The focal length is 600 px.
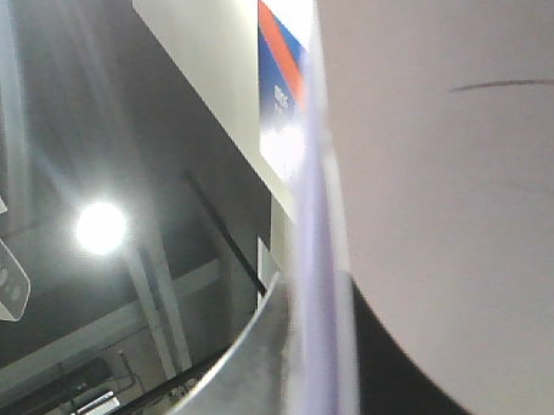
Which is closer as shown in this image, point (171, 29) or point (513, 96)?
point (513, 96)

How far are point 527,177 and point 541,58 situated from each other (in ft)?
0.110

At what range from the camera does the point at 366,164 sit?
183mm

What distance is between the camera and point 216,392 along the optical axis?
3.06 inches

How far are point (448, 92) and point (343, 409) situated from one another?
110 mm

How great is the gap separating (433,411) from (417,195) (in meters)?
0.111

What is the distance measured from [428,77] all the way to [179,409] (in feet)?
0.395

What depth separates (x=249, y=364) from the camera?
84mm

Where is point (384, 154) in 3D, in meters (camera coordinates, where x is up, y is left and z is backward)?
(0.016, -0.032, -0.179)

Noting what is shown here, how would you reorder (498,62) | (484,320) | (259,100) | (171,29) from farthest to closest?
1. (171,29)
2. (259,100)
3. (484,320)
4. (498,62)

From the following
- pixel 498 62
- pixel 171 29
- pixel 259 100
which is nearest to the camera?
pixel 498 62

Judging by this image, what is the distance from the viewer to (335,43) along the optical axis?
168 mm

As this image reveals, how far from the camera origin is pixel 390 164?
7.06 inches

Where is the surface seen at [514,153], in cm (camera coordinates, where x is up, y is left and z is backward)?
(1.5, -6.6, -16.4)

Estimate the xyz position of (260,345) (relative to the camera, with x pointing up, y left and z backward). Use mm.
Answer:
(-20, 2, -89)

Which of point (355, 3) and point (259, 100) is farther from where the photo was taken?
point (259, 100)

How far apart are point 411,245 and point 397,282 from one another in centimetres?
1.3

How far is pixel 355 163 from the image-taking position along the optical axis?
0.185 m

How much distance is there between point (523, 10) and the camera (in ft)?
0.476

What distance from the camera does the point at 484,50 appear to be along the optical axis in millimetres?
153

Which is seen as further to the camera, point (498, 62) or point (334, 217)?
point (334, 217)

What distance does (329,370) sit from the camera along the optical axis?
97 millimetres

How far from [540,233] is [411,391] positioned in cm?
10.6
